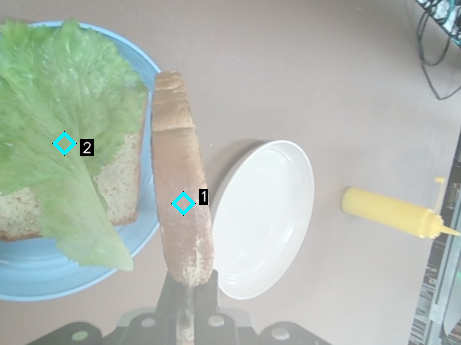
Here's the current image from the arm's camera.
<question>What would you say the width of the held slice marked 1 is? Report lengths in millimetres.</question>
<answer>17 mm</answer>
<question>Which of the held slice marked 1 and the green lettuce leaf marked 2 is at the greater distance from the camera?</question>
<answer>the green lettuce leaf</answer>
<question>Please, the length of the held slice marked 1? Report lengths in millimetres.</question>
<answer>89 mm</answer>
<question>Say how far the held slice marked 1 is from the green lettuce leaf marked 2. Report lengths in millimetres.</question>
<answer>147 mm</answer>
